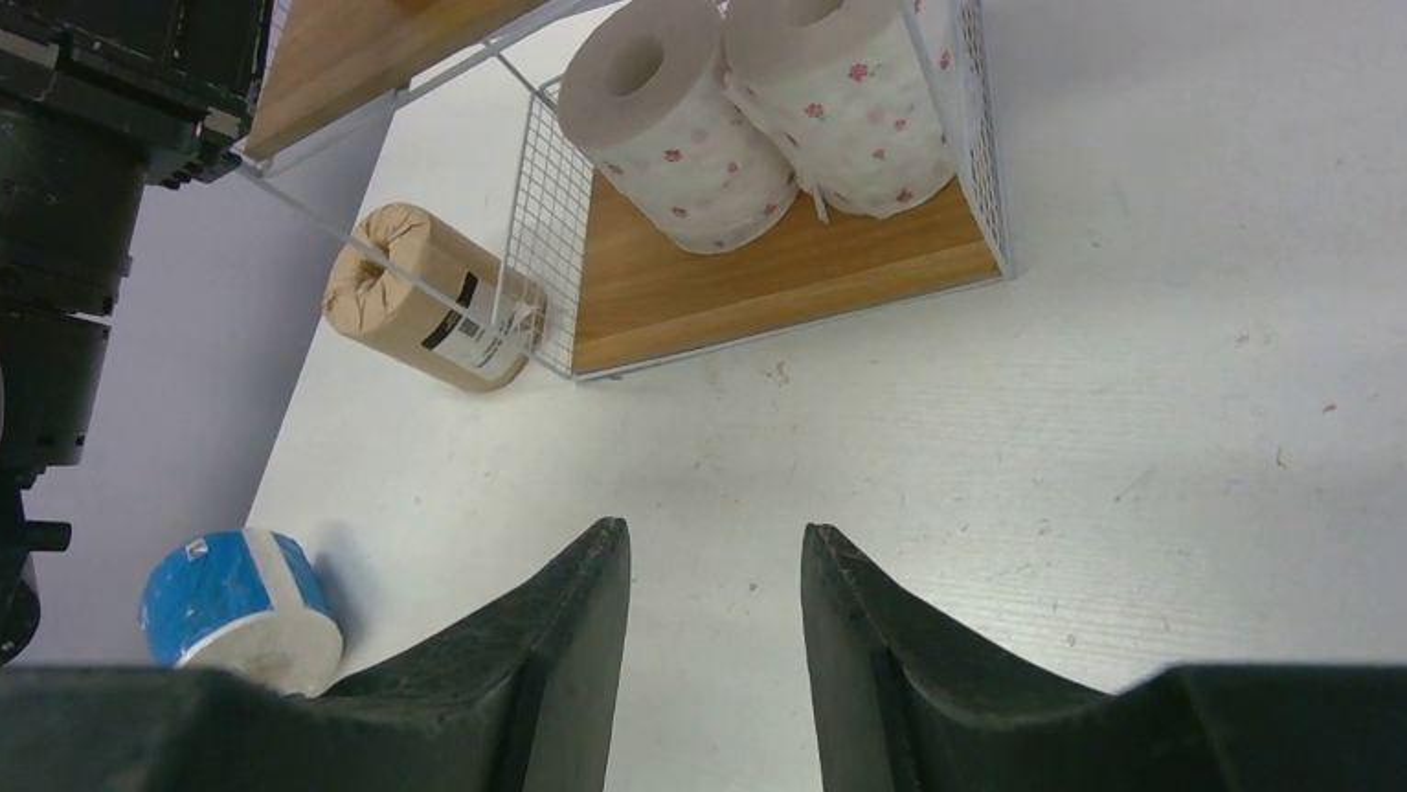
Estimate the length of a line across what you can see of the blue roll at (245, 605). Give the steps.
True size ~ 13.7 cm
Edge pixels: (146, 582), (339, 627)
Size in pixels = sqrt((339 - 146)**2 + (627 - 582)**2) = 198 px
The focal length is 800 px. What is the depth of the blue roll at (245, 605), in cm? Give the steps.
Distance = focal length * true size / size in pixels = 800 * 13.7 / 198 = 55.4 cm
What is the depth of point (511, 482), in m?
0.567
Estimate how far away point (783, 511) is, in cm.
45.0
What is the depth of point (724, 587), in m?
0.453
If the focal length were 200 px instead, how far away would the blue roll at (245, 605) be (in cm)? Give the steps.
Distance = focal length * true size / size in pixels = 200 * 13.7 / 198 = 13.8 cm
